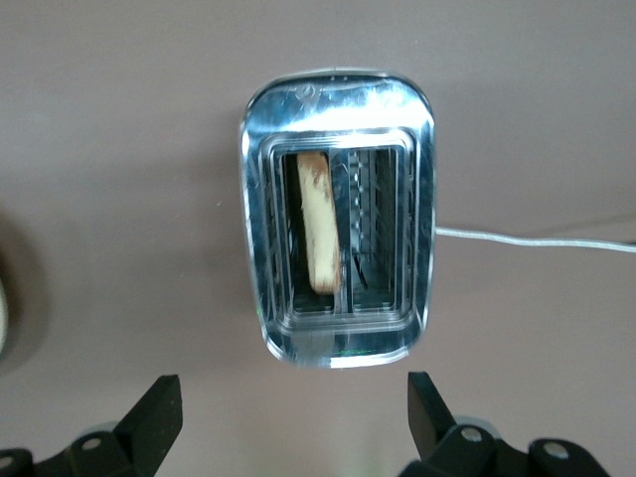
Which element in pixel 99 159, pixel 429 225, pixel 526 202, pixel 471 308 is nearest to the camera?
pixel 429 225

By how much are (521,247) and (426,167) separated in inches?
11.43

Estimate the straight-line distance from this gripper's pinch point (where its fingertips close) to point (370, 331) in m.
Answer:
0.181

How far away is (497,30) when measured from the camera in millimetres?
432

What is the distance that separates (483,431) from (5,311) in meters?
0.585

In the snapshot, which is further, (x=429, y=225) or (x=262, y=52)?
(x=262, y=52)

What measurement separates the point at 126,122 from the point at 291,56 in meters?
0.209

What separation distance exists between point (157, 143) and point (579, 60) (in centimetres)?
50.6

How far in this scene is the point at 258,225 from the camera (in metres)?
0.307

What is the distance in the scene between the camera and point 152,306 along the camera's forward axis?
521 mm

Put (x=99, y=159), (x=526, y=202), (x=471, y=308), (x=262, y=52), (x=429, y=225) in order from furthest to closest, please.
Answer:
(x=471, y=308)
(x=526, y=202)
(x=99, y=159)
(x=262, y=52)
(x=429, y=225)

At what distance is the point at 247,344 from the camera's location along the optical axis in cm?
54.4

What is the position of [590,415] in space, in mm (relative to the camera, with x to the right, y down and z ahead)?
(426, 277, 600)

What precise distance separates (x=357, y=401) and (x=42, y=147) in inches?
21.31

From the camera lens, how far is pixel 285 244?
1.038ft

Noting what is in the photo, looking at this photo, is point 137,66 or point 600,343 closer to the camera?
point 137,66

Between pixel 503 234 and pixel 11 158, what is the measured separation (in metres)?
0.621

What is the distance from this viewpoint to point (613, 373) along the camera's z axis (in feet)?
1.894

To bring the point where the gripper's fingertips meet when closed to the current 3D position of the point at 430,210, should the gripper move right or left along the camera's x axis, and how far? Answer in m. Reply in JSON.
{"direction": "right", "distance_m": 0.100}

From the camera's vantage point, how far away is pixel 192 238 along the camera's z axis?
495mm

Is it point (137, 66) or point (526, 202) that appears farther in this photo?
point (526, 202)

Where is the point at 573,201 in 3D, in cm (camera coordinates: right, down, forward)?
(32.9, -5.0, 49.4)

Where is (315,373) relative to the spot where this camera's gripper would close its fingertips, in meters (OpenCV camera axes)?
(0.004, 0.135, 0.398)

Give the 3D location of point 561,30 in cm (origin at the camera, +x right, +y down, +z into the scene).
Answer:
(27.5, -23.9, 43.4)

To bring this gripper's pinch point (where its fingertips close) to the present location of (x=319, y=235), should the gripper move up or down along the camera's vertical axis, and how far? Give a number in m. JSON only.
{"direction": "up", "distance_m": 0.063}

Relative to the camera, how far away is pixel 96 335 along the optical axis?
532 millimetres

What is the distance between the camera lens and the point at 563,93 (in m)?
0.455
